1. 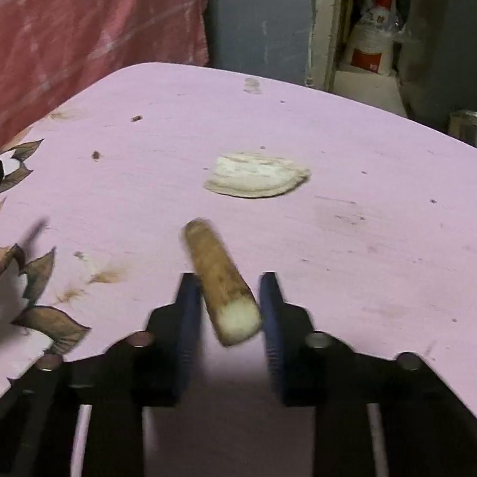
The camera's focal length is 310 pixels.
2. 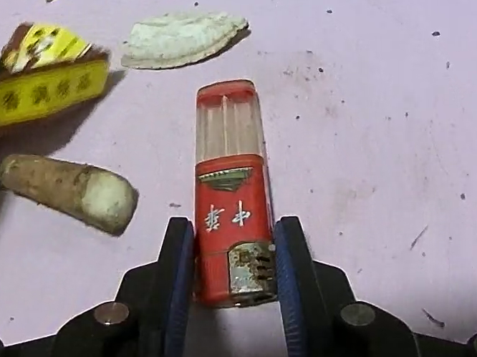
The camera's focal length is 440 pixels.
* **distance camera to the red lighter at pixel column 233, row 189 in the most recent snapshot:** 13.2 centimeters
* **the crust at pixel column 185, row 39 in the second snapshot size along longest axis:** 6.0 centimeters
